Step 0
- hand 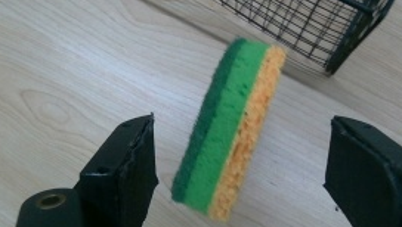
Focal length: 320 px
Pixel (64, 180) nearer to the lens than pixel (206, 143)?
no
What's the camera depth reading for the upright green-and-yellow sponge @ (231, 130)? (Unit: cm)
12.4 cm
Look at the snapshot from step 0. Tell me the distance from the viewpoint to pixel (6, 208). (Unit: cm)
22.3 cm
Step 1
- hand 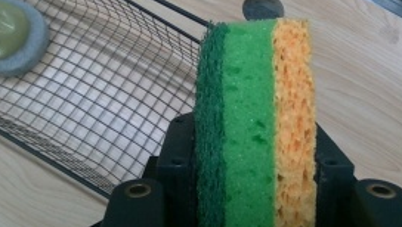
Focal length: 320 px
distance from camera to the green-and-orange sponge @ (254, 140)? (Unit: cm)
6.7 cm
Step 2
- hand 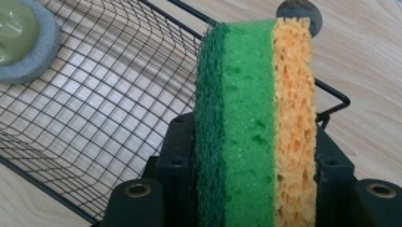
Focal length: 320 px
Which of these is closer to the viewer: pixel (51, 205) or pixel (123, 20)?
pixel (51, 205)
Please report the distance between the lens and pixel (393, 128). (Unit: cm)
30.6 cm
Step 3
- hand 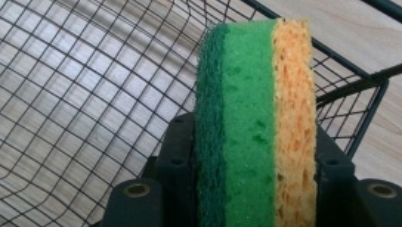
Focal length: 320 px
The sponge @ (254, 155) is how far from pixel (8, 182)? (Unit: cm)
17.8 cm
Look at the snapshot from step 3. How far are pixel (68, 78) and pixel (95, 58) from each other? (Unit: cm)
2.0 cm
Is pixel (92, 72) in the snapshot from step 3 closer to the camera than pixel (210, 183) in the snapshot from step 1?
no
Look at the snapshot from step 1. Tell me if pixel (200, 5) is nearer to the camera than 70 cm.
yes
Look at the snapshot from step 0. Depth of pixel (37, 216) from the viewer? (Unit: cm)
6.3 cm
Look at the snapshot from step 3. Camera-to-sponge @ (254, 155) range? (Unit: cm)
6.7 cm
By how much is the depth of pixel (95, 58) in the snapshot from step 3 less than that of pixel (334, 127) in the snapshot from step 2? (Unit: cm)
9.9 cm
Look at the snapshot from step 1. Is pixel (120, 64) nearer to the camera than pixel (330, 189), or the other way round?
pixel (330, 189)
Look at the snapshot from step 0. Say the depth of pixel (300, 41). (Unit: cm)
24.3 cm
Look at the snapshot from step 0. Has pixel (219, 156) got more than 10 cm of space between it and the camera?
yes
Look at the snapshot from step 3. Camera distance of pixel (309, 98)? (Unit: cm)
6.9 cm
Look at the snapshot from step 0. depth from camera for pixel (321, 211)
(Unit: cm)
20.9 cm
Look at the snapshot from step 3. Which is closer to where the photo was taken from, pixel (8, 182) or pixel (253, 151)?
pixel (253, 151)
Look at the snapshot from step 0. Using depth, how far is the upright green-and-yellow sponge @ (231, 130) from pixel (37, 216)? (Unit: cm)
7.6 cm
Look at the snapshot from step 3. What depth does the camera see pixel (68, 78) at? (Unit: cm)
20.1 cm
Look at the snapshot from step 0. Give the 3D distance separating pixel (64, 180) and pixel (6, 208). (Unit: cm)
4.2 cm
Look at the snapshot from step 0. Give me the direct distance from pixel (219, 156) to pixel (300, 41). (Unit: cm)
15.5 cm
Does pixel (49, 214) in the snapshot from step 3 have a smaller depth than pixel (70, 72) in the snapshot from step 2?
yes
